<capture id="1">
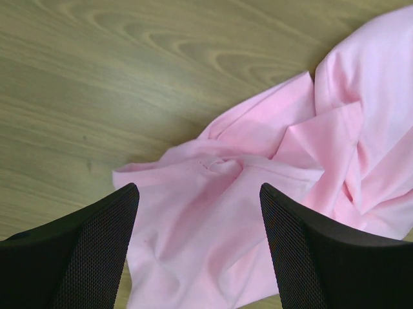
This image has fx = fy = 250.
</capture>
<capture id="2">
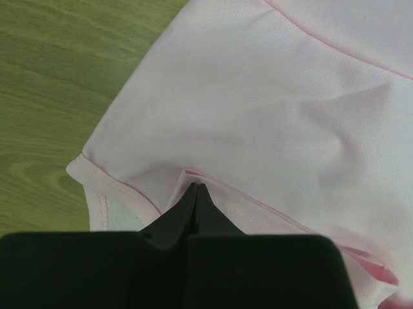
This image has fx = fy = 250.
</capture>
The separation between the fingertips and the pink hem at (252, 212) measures four centimetres.
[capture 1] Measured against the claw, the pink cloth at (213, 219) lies right.
